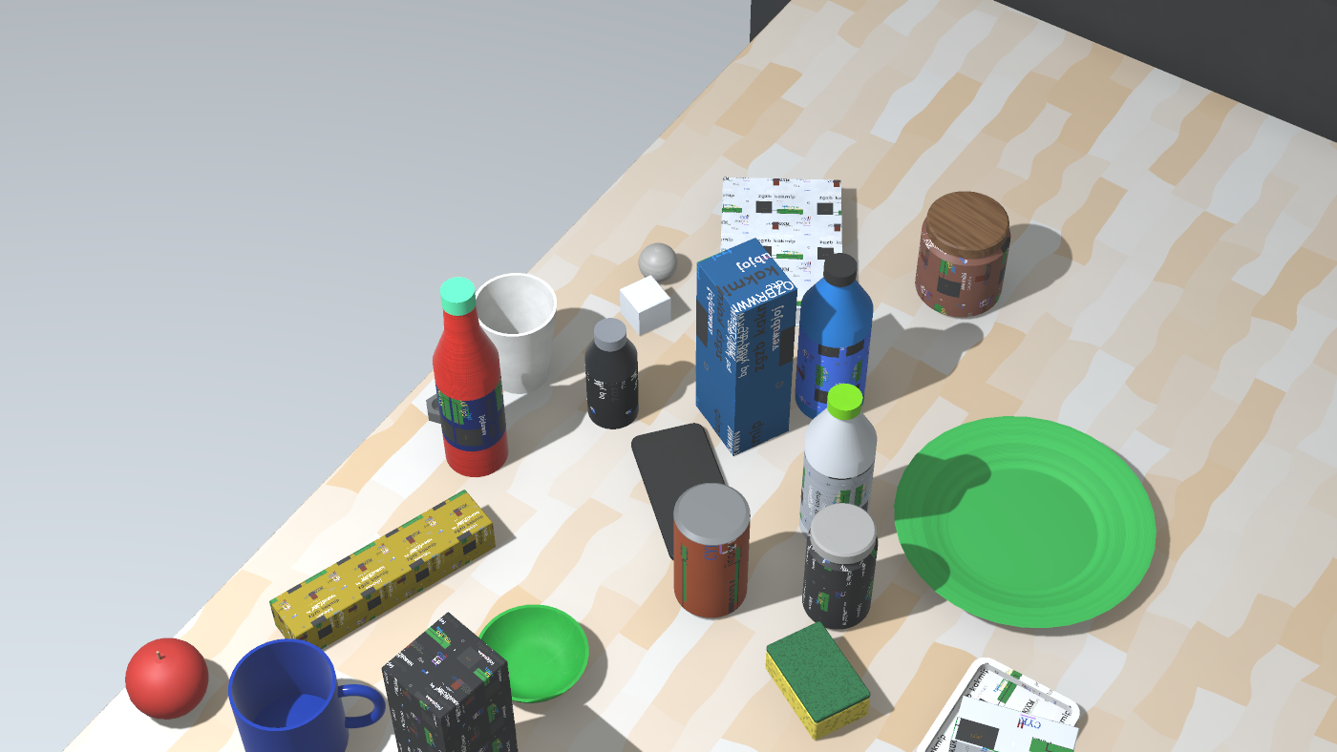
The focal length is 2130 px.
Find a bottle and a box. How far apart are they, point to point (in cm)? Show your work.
Bottle: at (833, 335), depth: about 194.0 cm
Box: at (385, 573), depth: about 188.3 cm
Gap across the image: about 45.4 cm
Depth gap = 194.0 - 188.3 = 5.7 cm
Straight-line distance = sqrt(gap across the image^2 + depth gap^2) = sqrt(45.4^2 + 5.7^2) = 45.8 cm
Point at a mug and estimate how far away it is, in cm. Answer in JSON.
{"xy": [292, 697], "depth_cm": 184.5}
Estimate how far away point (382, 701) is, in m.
1.781
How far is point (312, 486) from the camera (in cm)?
302.3
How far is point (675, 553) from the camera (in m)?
1.856
